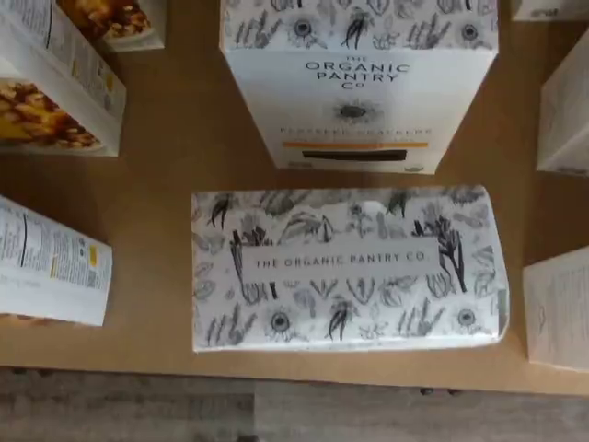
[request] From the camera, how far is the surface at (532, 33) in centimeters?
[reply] 43.1
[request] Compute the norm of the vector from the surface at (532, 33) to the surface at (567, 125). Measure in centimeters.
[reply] 11.7
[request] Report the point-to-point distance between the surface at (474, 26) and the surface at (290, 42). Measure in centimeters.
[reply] 7.9
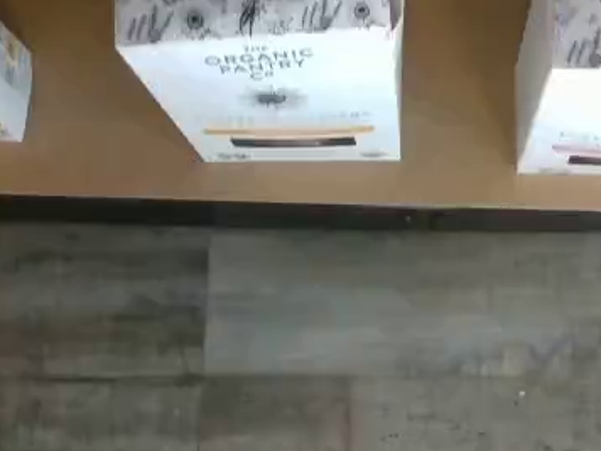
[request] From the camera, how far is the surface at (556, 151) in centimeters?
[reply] 54.2
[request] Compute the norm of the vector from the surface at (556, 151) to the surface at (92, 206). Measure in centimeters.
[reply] 29.3
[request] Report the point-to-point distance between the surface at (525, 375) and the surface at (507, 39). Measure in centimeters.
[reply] 20.9
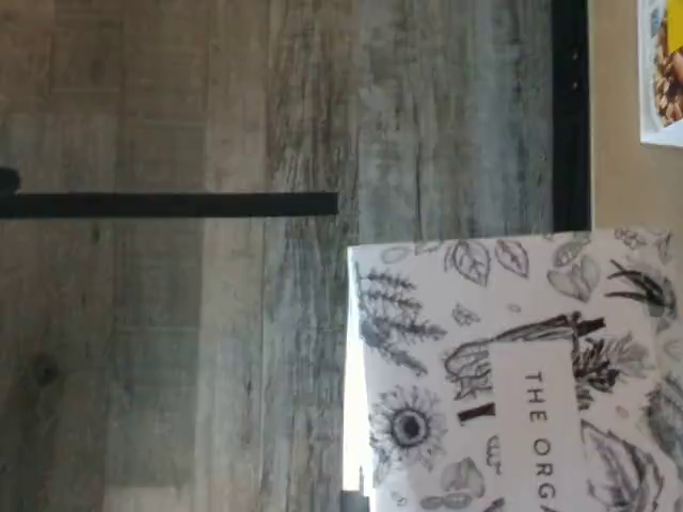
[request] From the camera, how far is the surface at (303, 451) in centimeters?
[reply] 47.6
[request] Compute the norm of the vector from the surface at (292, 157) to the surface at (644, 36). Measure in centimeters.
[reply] 25.9
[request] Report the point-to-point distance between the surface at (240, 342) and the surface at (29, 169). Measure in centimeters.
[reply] 20.6
